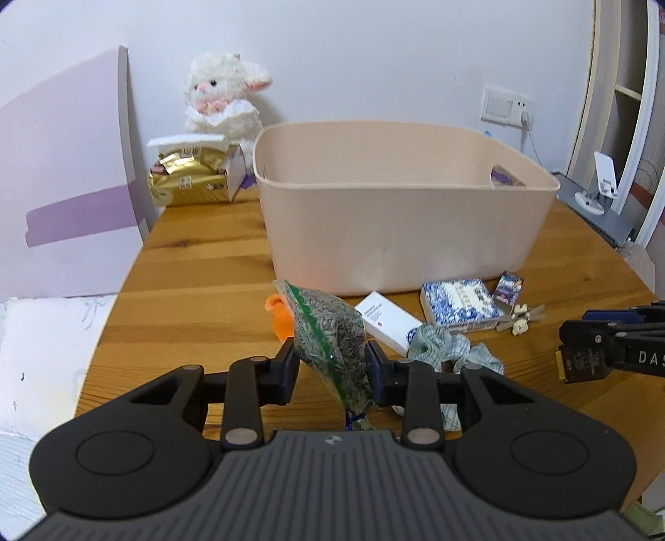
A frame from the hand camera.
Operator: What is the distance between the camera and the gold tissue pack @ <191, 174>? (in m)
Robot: 0.409 meters
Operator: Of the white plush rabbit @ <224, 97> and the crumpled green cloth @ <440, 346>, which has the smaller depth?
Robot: the crumpled green cloth
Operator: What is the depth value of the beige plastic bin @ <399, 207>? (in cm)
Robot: 21.4 centimeters
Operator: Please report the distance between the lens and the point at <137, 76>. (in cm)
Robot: 45.0 centimeters
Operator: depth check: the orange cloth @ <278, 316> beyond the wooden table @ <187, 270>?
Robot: no
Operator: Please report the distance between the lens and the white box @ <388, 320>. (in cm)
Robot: 25.0 centimeters
